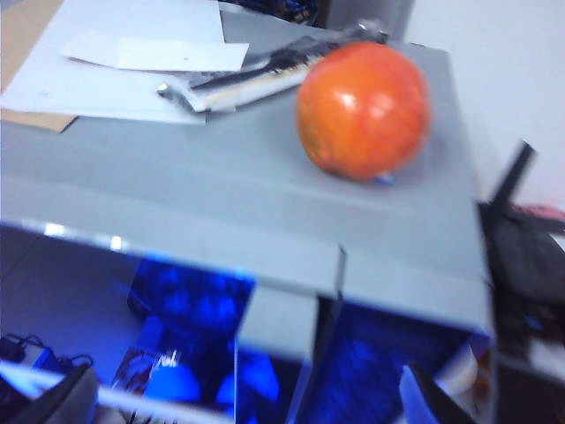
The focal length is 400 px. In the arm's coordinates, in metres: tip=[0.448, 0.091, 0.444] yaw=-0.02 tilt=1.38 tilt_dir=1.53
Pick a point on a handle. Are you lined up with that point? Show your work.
Handle: at (278, 345)
Going straight down, the gripper lands: below the picture
Gap right in the picture ≈ 0.010 m
Gap up in the picture ≈ 0.049 m
Picture right, in the arm's axes = (cos(yaw), sin(yaw)) = (cos(-0.02), sin(-0.02)) = (1.000, -0.020)
Picture up, in the arm's axes = (-sin(yaw), cos(yaw)) = (0.020, 1.000)
Move = gap right · picture right + gap up · picture up = 0.010 · (1.000, -0.020) + 0.049 · (0.020, 1.000) = (0.011, 0.049) m
Goal = tip + move = (0.448, 0.091) + (0.011, 0.049) = (0.459, 0.140) m
Distance to move = √(0.011² + 0.049²) = 0.050 m
Lined up (within 0.02 m)? 0.050 ≥ 0.02, so no
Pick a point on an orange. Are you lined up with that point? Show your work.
Orange: at (362, 109)
Going straight down, the gripper lands: below the picture
Gap right in the picture ≈ 0.044 m
Gap up in the picture ≈ 0.138 m
Picture right, in the arm's axes = (cos(yaw), sin(yaw)) = (cos(-0.02), sin(-0.02)) = (1.000, -0.020)
Picture up, in the arm's axes = (-sin(yaw), cos(yaw)) = (0.020, 1.000)
Move = gap right · picture right + gap up · picture up = 0.044 · (1.000, -0.020) + 0.138 · (0.020, 1.000) = (0.047, 0.137) m
Goal = tip + move = (0.448, 0.091) + (0.047, 0.137) = (0.495, 0.228) m
Distance to move = √(0.047² + 0.137²) = 0.145 m
Lined up (within 0.02 m)? 0.145 ≥ 0.02, so no
